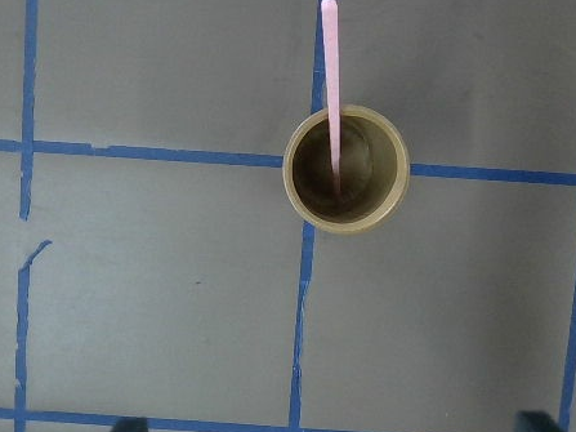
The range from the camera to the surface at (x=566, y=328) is 521mm.
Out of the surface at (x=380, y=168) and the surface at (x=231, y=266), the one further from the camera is the surface at (x=231, y=266).
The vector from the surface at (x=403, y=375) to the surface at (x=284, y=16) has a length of 324mm.
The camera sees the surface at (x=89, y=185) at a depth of 510mm.
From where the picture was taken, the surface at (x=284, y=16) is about 494mm away.
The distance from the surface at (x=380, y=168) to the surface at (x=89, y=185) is 247mm.
